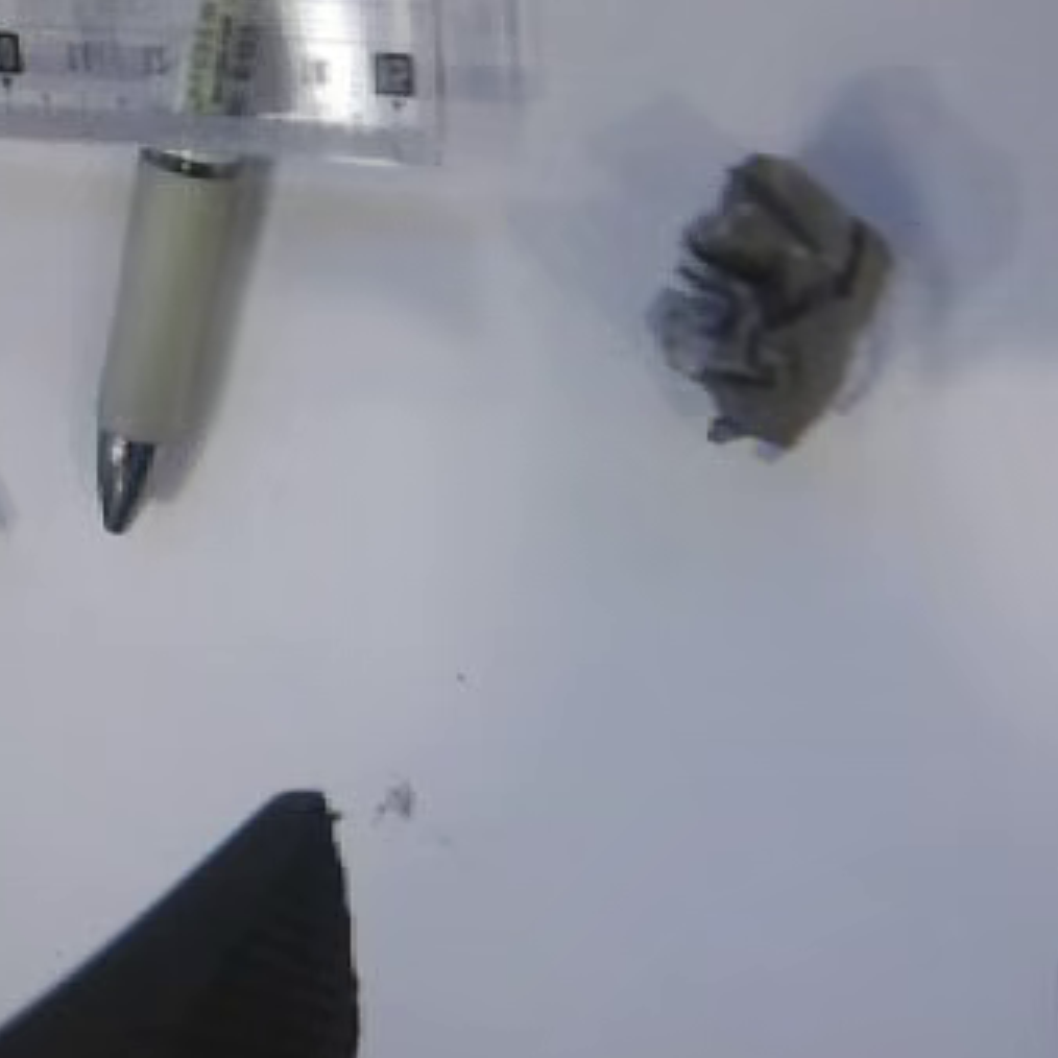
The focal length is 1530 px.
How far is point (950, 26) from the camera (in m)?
0.181
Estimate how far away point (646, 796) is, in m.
0.222
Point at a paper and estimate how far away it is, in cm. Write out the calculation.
Pixel: (777, 292)
Edges: (678, 266), (859, 351)
Size in the image = sqrt((859 - 678)^2 + (351 - 266)^2) = 200 px
Real size ≈ 2.4 cm
Depth = focal length * real size / size in the image = 1530 * 2.4 / 200 = 18.4 cm
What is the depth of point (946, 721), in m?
0.210
